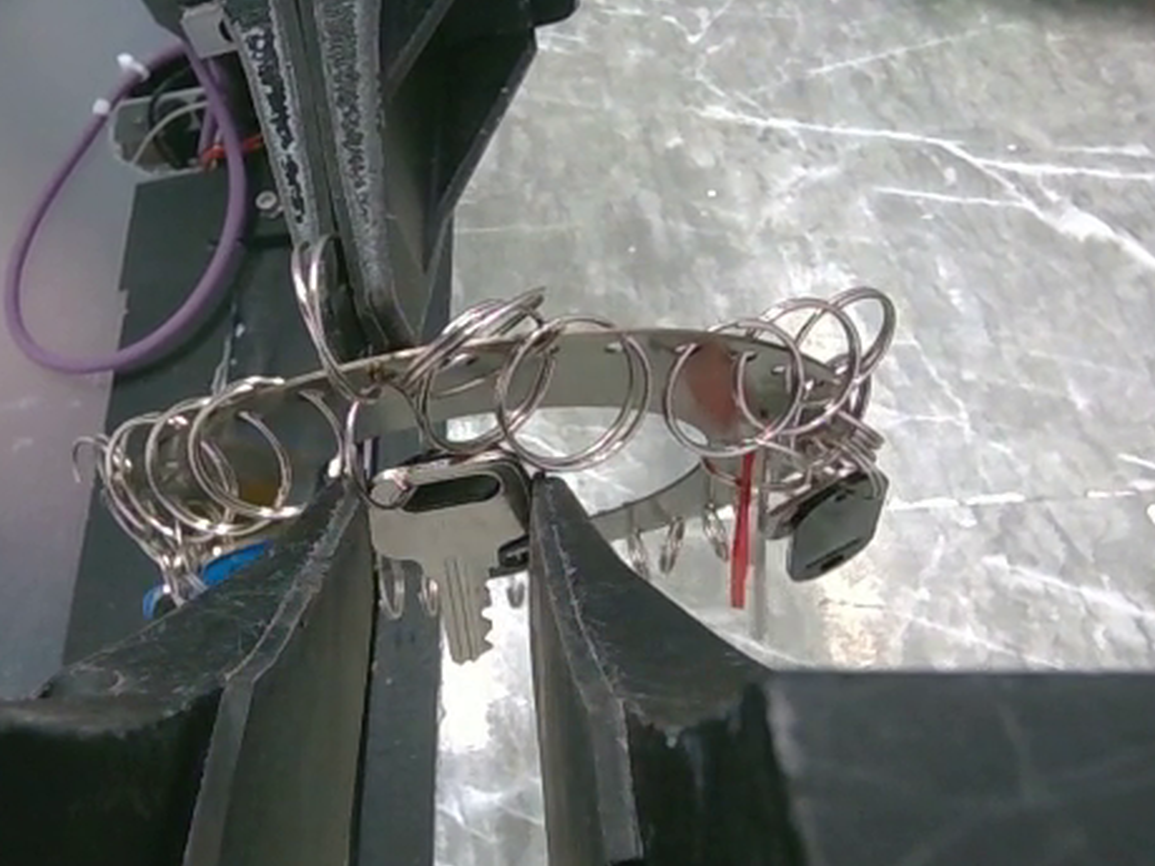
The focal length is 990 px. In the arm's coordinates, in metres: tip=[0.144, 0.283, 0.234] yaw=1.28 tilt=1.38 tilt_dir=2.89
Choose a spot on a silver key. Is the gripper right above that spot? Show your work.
Silver key: pixel (458, 543)
Going straight down, the gripper lands at: (457, 511)
Error right in the picture ≈ -0.001 m
Error up in the picture ≈ -0.002 m
Picture right, in the arm's axes = (cos(yaw), sin(yaw)) = (cos(1.28), sin(1.28)) = (0.287, 0.958)
Picture up, in the arm's axes = (-sin(yaw), cos(yaw)) = (-0.958, 0.287)
Move = error right × picture right + error up × picture up = -0.001 × (0.287, 0.958) + (-0.002) × (-0.958, 0.287) = (0.002, -0.002) m
Target = tip + move = (0.144, 0.283) + (0.002, -0.002) = (0.146, 0.281) m
Distance to move = √(0.002² + (-0.002)²) = 0.003 m
Lined up (within 0.02 m)? 0.003 < 0.02, so yes
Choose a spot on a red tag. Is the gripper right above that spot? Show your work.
Red tag: pixel (741, 525)
Going straight down, the gripper lands at: (457, 511)
Error right in the picture ≈ 0.046 m
Error up in the picture ≈ 0.011 m
Picture right, in the arm's axes = (cos(yaw), sin(yaw)) = (cos(1.28), sin(1.28)) = (0.287, 0.958)
Picture up, in the arm's axes = (-sin(yaw), cos(yaw)) = (-0.958, 0.287)
Move = error right × picture right + error up × picture up = 0.046 × (0.287, 0.958) + 0.011 × (-0.958, 0.287) = (0.003, 0.047) m
Target = tip + move = (0.144, 0.283) + (0.003, 0.047) = (0.147, 0.330) m
Distance to move = √(0.003² + 0.047²) = 0.047 m
Lined up (within 0.02 m)? 0.047 ≥ 0.02, so no
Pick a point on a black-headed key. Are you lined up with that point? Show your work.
Black-headed key: pixel (824, 518)
Going straight down, the gripper lands at: (457, 511)
Error right in the picture ≈ 0.062 m
Error up in the picture ≈ 0.013 m
Picture right, in the arm's axes = (cos(yaw), sin(yaw)) = (cos(1.28), sin(1.28)) = (0.287, 0.958)
Picture up, in the arm's axes = (-sin(yaw), cos(yaw)) = (-0.958, 0.287)
Move = error right × picture right + error up × picture up = 0.062 × (0.287, 0.958) + 0.013 × (-0.958, 0.287) = (0.005, 0.063) m
Target = tip + move = (0.144, 0.283) + (0.005, 0.063) = (0.149, 0.346) m
Distance to move = √(0.005² + 0.063²) = 0.063 m
Lined up (within 0.02 m)? 0.063 ≥ 0.02, so no
